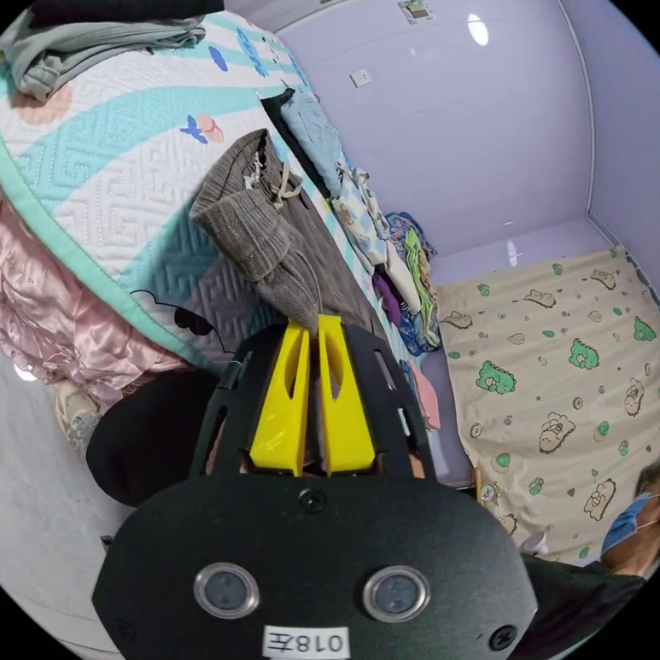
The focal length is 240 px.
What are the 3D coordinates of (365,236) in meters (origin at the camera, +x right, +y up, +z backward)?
(0.160, 0.406, -0.993)

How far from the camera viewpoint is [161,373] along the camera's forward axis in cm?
27.5

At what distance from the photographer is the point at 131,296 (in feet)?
0.619

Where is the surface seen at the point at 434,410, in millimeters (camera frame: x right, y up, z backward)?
(694, -538, -1470)

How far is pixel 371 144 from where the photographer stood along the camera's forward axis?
156.4cm

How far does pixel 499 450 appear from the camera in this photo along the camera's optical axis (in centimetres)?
130.8

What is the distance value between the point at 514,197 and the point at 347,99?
1864 millimetres

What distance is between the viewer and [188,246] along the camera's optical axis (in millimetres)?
238

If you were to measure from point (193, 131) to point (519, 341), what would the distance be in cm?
216.4

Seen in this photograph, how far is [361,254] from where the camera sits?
1.064 m

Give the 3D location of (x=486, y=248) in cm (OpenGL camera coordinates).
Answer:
(174.2, 86.5, -223.3)

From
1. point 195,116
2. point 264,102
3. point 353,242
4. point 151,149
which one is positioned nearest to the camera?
point 151,149

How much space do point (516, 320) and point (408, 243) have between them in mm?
1132

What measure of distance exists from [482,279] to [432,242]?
0.680 metres

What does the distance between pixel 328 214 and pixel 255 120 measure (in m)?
0.439

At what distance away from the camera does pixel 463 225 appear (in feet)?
7.010

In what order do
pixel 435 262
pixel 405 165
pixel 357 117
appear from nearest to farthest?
pixel 357 117
pixel 405 165
pixel 435 262

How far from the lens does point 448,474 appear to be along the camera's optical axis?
138.8cm

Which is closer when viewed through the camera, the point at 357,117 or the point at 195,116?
the point at 195,116

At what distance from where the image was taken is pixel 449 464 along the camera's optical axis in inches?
56.06

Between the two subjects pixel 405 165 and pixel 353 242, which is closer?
pixel 353 242

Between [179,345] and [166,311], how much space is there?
4.6cm

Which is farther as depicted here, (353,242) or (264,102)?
(353,242)
